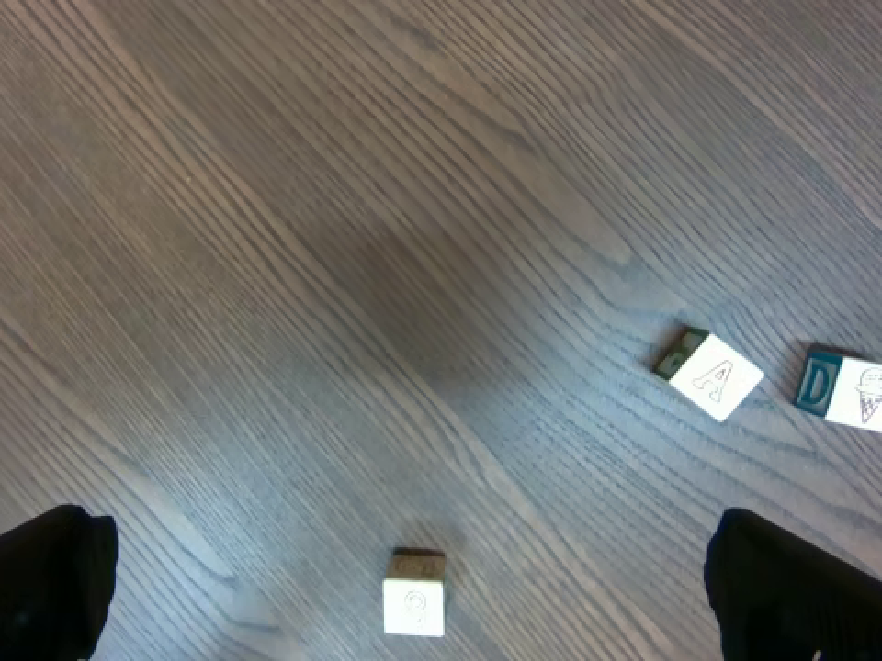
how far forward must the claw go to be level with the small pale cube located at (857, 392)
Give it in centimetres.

15.5 cm.

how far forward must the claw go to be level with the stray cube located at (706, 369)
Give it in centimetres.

16.5 cm.

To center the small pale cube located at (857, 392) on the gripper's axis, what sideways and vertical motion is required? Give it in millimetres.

210 mm right; 68 mm down.

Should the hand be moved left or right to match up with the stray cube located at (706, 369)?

Right.

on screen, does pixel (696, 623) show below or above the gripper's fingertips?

Below.

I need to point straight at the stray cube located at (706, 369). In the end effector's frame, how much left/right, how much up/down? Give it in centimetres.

14.6 cm right; 6.3 cm down.

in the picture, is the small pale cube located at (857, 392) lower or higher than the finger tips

Higher.

